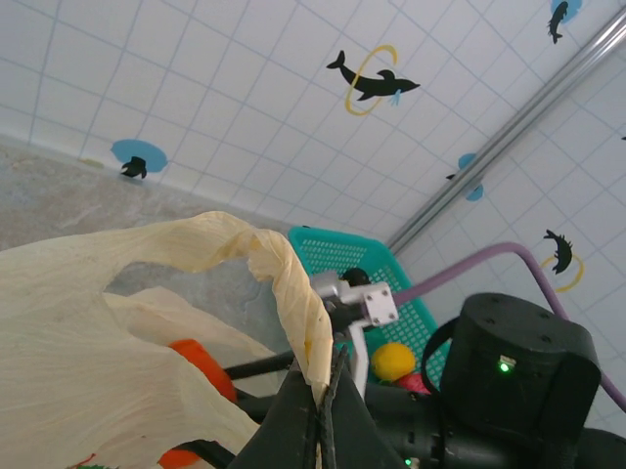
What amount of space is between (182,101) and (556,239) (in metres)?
0.703

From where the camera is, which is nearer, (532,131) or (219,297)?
(219,297)

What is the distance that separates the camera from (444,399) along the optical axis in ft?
0.740

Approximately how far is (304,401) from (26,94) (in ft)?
2.199

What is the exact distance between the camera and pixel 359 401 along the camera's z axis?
6.7cm

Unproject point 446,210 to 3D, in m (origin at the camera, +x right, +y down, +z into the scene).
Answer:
(0.321, -0.062, 0.912)

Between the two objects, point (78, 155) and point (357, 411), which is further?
point (78, 155)

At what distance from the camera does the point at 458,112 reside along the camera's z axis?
0.760 meters

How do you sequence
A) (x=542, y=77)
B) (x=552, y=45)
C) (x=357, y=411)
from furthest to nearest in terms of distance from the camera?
(x=542, y=77) → (x=552, y=45) → (x=357, y=411)

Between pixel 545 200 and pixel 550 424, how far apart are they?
25.77 inches

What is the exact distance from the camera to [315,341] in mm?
90

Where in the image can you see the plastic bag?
(89, 323)

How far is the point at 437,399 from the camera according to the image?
240mm

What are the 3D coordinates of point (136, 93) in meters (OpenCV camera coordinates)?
(-0.269, -0.219, 0.582)

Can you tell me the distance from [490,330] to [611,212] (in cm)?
62.3

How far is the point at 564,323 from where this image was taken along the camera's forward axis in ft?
0.688

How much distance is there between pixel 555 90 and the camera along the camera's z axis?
744 mm

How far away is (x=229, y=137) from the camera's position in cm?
67.6
